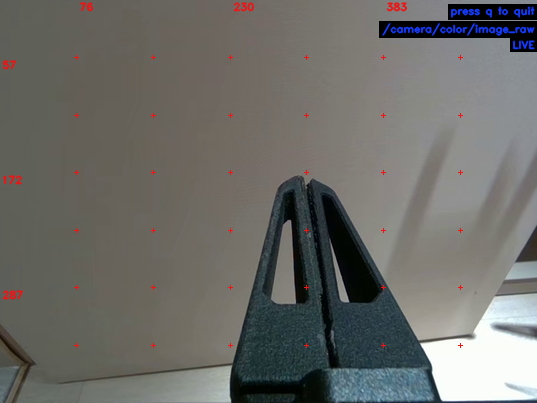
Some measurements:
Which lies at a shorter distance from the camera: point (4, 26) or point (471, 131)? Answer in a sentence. In this photo, of point (4, 26) and point (471, 131), the one closer to the camera is point (4, 26).
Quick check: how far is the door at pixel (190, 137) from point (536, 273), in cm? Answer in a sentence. A straight line from the door at pixel (190, 137) to point (536, 273) would be 93.9 cm long.
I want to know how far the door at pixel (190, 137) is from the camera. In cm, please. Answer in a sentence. The camera sees the door at pixel (190, 137) at a depth of 46.5 cm.
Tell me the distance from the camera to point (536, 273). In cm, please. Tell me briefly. From the lens, point (536, 273) is about 93.4 cm away.
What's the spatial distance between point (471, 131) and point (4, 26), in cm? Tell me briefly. Straight-line distance, point (471, 131) to point (4, 26): 55.6 cm.
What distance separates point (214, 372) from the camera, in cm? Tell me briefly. The camera is separated from point (214, 372) by 81.2 cm.
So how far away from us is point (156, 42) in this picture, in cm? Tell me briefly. The camera sees point (156, 42) at a depth of 39.4 cm.
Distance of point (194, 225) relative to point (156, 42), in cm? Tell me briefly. distance from point (156, 42) to point (194, 225) is roughly 25.9 cm
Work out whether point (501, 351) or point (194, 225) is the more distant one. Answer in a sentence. Of point (501, 351) and point (194, 225), the one with the larger depth is point (501, 351).
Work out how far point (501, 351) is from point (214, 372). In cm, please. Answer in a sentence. Point (214, 372) lies at a distance from point (501, 351) of about 65.0 cm.
